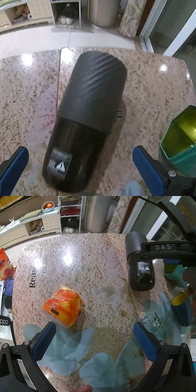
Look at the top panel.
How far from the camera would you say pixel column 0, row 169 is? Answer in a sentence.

Along the camera's viewing axis, pixel column 0, row 169 is 5.6 cm out.

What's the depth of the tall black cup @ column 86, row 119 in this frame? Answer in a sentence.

The estimated depth of the tall black cup @ column 86, row 119 from the camera is 11.4 cm.

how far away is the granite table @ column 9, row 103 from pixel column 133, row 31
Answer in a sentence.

The vector from pixel column 133, row 31 to the granite table @ column 9, row 103 has a length of 139.7 cm.

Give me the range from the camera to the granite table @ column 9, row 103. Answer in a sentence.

The z-distance from the camera to the granite table @ column 9, row 103 is 18.0 cm.

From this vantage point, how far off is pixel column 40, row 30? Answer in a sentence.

Seen from the camera, pixel column 40, row 30 lies at a depth of 124.4 cm.

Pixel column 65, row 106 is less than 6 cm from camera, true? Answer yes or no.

No.

